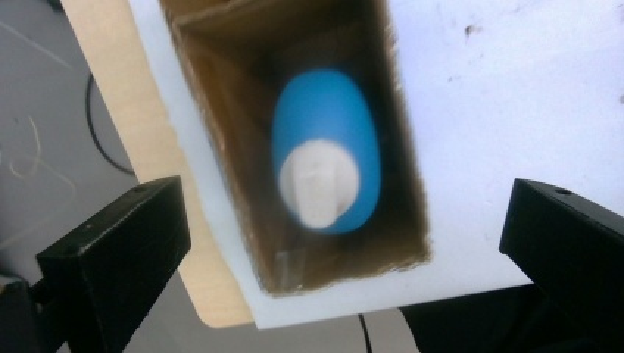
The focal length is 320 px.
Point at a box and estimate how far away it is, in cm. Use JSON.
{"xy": [233, 69], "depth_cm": 20.9}
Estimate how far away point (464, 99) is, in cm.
29.0
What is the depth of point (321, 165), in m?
0.12
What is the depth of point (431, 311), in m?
0.46
